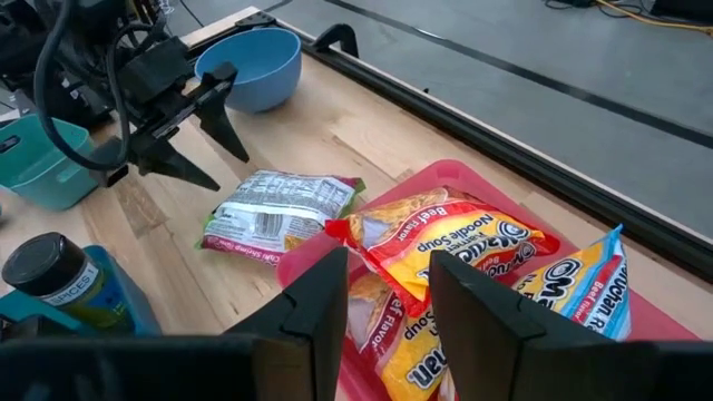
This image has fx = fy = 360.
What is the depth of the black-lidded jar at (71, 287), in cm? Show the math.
True size: about 4.4 cm
Opposite edges: (61, 309), (87, 256)
Size in the image = sqrt((87 - 61)^2 + (309 - 256)^2) = 59 px
Depth = focal length * true size / size in the image = 360 * 4.4 / 59 = 26.8 cm
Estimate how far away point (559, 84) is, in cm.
187.6
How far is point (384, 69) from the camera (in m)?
2.196
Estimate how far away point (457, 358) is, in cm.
8.3
